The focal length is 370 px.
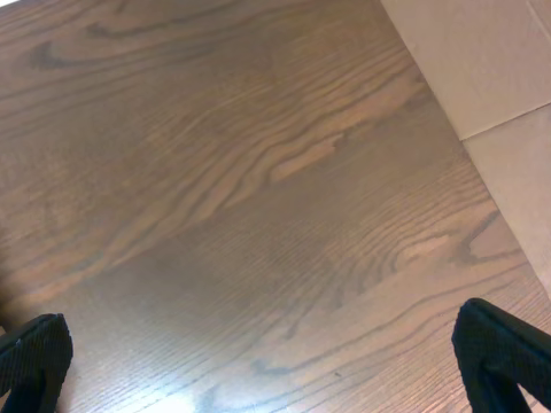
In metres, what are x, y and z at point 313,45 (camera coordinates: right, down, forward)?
(0.053, -0.224, 0.520)

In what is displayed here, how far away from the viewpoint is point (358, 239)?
49.8cm

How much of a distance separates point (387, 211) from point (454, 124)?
170 mm

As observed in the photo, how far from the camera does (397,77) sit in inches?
21.34

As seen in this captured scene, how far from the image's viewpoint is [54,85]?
435 millimetres

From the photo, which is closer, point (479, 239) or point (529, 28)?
point (529, 28)

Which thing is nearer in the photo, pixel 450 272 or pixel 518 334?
pixel 518 334

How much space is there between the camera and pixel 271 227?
47.4 cm

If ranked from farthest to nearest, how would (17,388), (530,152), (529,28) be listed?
(530,152), (529,28), (17,388)

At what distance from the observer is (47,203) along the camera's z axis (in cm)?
41.7

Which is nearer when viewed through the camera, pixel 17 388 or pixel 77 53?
pixel 17 388

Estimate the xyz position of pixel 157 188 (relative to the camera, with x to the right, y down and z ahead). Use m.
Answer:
(-0.145, -0.022, 0.449)

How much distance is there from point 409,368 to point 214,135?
1.281 ft

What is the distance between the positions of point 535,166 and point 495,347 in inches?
20.03

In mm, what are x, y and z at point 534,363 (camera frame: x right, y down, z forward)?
(46, 28, 69)

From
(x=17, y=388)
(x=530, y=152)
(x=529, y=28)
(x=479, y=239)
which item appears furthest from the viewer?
(x=479, y=239)

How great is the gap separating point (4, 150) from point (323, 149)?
39.4 centimetres

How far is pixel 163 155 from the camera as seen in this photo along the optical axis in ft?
1.493

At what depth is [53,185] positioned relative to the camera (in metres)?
0.422

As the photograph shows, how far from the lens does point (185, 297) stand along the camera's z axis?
44.0cm

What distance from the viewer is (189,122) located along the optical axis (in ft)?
1.535

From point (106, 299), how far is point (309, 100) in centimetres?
36.1

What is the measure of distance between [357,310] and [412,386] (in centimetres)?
12.0
